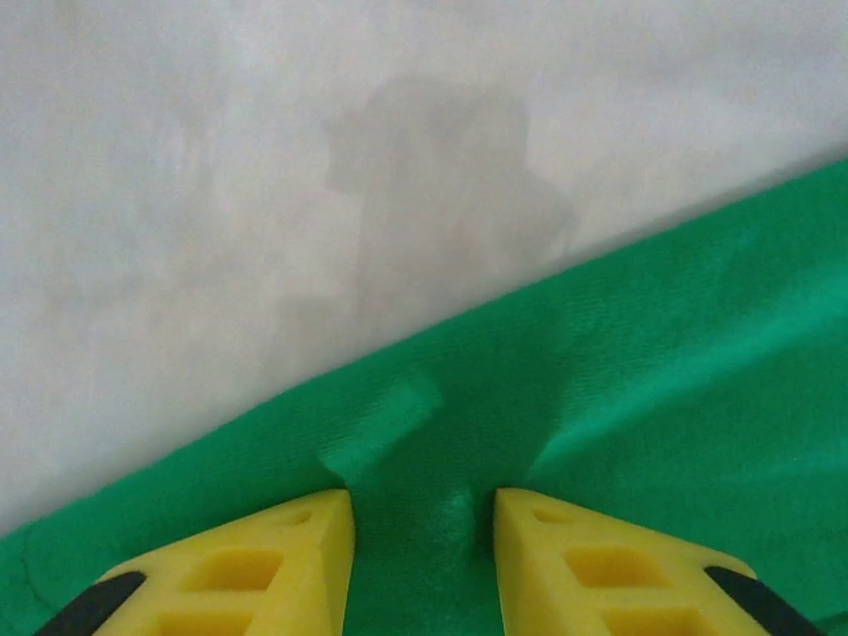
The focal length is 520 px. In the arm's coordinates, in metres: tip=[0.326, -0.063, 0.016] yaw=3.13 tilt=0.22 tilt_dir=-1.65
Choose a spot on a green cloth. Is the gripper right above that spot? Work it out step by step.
Green cloth: pixel (657, 387)
Where the gripper would land: (420, 516)
Error right in the image ≈ 0.038 m
Error up in the image ≈ 0.026 m
Image right, in the arm's axes = (cos(yaw), sin(yaw)) = (cos(3.13), sin(3.13)) = (-1.000, 0.012)
Image up, in the arm's axes = (-sin(yaw), cos(yaw)) = (-0.012, -1.000)
Move = error right × image right + error up × image up = 0.038 × (-1.000, 0.012) + 0.026 × (-0.012, -1.000) = (-0.038, -0.026) m
New position = tip + move = (0.326, -0.063) + (-0.038, -0.026) = (0.288, -0.089) m
Distance to move = √((-0.038)² + (-0.026)²) = 0.046 m
Lined up (within 0.02 m)? 0.046 ≥ 0.02, so no
